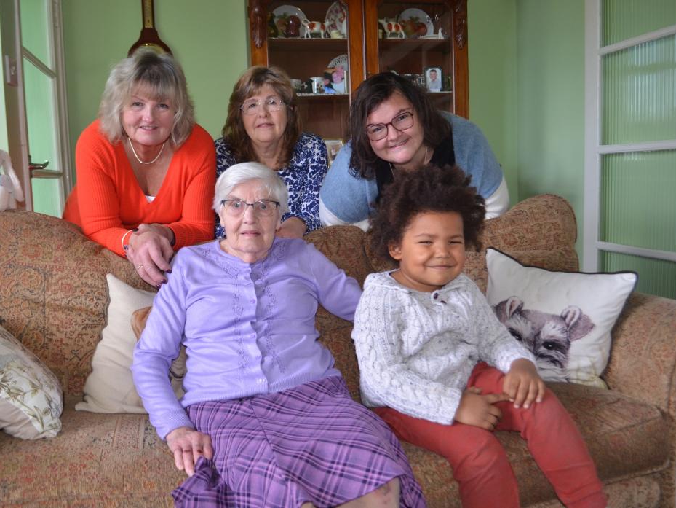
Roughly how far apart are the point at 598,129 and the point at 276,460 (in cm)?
275

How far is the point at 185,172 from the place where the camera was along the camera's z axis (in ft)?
6.58

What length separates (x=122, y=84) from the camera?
1880mm

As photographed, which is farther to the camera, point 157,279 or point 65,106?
point 65,106

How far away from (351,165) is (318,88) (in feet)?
6.07

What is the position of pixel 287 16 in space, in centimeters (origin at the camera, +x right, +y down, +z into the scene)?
(-30, -142, 371)

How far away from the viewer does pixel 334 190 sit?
2.14 meters

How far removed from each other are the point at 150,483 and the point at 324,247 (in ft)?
2.85

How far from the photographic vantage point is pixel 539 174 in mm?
4043

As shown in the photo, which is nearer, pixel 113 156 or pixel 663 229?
pixel 113 156

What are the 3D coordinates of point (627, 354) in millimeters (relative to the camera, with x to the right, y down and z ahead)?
(784, 272, 1699)

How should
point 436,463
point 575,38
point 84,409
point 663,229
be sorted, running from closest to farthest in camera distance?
point 436,463 → point 84,409 → point 663,229 → point 575,38

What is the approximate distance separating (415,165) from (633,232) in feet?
5.08

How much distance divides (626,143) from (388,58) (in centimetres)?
151

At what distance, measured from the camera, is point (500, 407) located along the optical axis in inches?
56.5

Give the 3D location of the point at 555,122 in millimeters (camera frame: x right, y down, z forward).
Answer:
(1324, -798, 3809)

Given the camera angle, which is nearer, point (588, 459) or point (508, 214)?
point (588, 459)

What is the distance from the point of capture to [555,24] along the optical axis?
3.75 meters

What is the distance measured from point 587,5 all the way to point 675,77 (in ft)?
2.36

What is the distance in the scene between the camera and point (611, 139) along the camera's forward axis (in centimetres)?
321

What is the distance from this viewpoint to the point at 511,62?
4290 mm

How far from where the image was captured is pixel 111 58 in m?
3.79

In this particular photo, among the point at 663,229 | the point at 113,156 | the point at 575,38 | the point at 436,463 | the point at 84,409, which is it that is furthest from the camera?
the point at 575,38
